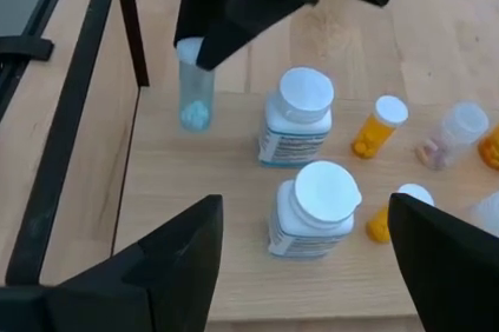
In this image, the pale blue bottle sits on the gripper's left.
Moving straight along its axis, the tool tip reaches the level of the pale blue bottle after 16 cm.
